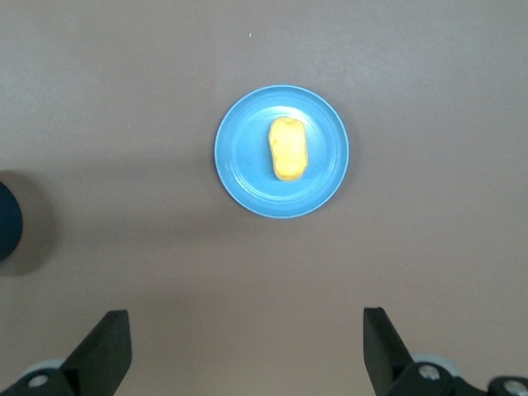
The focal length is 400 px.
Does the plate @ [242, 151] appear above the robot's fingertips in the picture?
yes
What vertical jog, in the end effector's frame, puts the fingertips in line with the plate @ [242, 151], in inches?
up 1.5
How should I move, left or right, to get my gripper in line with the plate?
left
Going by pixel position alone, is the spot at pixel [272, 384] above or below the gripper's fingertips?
below
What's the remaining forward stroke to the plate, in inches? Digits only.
17.5
